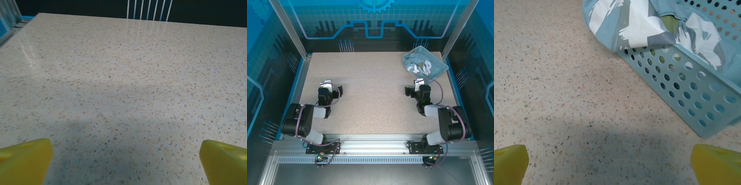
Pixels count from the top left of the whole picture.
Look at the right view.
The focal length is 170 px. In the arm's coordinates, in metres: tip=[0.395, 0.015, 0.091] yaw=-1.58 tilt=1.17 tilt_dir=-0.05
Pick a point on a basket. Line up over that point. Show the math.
Basket: at (690, 94)
Where the gripper would land: (601, 183)
Error right in the image ≈ 0.088 m
Error up in the image ≈ 0.075 m
Image right, in the arm's axes = (cos(yaw), sin(yaw)) = (cos(-1.58), sin(-1.58)) = (-0.009, -1.000)
Image up, in the arm's axes = (-sin(yaw), cos(yaw)) = (1.000, -0.009)
Move = error right × image right + error up × image up = 0.088 × (-0.009, -1.000) + 0.075 × (1.000, -0.009) = (0.074, -0.089) m
Goal = tip + move = (0.395, 0.015) + (0.074, -0.089) = (0.469, -0.074) m
Length of the move = √(0.074² + (-0.089)²) = 0.116 m
Lined up before moving (within 0.02 m)? 0.116 ≥ 0.02, so no
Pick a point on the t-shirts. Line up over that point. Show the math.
T-shirts: at (639, 18)
Where the gripper would land: (601, 183)
Error right in the image ≈ 0.029 m
Error up in the image ≈ 0.119 m
Image right, in the arm's axes = (cos(yaw), sin(yaw)) = (cos(-1.58), sin(-1.58)) = (-0.009, -1.000)
Image up, in the arm's axes = (-sin(yaw), cos(yaw)) = (1.000, -0.009)
Move = error right × image right + error up × image up = 0.029 × (-0.009, -1.000) + 0.119 × (1.000, -0.009) = (0.119, -0.030) m
Goal = tip + move = (0.395, 0.015) + (0.119, -0.030) = (0.514, -0.015) m
Length of the move = √(0.119² + (-0.030)²) = 0.123 m
Lined up before moving (within 0.02 m)? 0.123 ≥ 0.02, so no
